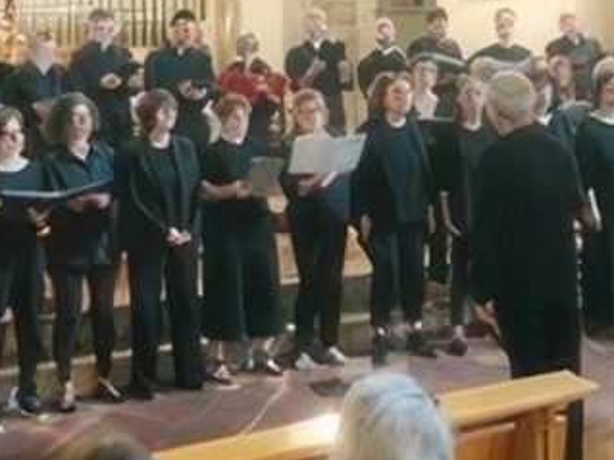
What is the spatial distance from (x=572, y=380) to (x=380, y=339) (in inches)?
113

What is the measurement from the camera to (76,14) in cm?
1360

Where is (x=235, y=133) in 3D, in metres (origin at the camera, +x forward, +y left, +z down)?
(6.48, 0.35, -0.47)

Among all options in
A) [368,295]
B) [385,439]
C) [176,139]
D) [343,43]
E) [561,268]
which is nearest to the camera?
[385,439]

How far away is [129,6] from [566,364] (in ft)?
32.0

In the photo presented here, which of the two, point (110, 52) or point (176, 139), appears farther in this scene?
point (110, 52)

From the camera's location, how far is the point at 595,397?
626cm

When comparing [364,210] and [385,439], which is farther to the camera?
[364,210]

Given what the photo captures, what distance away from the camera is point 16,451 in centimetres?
553

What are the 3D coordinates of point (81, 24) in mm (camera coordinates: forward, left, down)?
(13634, 2312, -2117)

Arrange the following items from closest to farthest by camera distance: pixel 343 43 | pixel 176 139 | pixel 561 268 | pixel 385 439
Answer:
pixel 385 439, pixel 561 268, pixel 176 139, pixel 343 43

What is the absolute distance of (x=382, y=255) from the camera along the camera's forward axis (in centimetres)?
691

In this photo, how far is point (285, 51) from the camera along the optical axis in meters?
12.9

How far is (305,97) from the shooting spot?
6660mm

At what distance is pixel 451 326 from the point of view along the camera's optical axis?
7459mm

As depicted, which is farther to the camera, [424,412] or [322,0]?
[322,0]

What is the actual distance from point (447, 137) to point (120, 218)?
1.86m

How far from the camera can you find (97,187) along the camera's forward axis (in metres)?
5.90

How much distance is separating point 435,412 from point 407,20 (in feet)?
33.8

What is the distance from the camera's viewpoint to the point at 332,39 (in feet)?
35.5

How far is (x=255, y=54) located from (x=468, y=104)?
134 inches

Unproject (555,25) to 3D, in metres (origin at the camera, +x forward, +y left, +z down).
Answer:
(16.02, -3.03, -2.49)

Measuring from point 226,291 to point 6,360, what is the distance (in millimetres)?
1133
